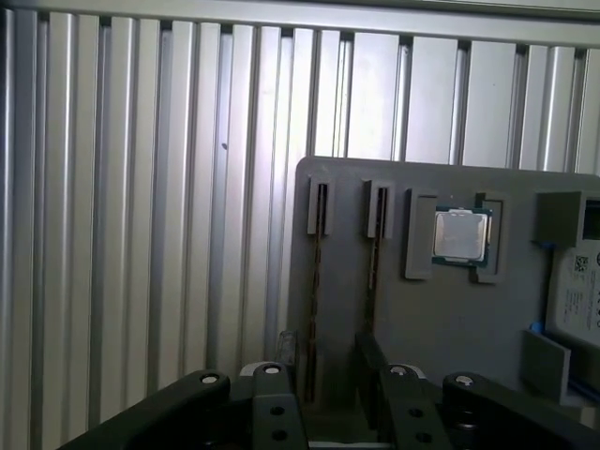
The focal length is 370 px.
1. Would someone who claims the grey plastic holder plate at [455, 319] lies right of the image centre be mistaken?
No.
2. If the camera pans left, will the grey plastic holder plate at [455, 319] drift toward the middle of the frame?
No.
